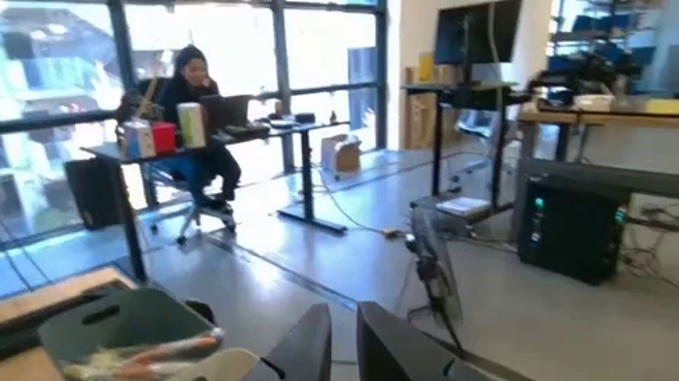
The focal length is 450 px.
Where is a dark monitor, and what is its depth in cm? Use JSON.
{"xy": [462, 45], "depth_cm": 283.4}
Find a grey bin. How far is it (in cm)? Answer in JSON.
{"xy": [138, 317], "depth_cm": 57.4}
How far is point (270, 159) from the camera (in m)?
4.385
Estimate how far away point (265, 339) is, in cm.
207.2
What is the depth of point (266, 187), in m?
4.278
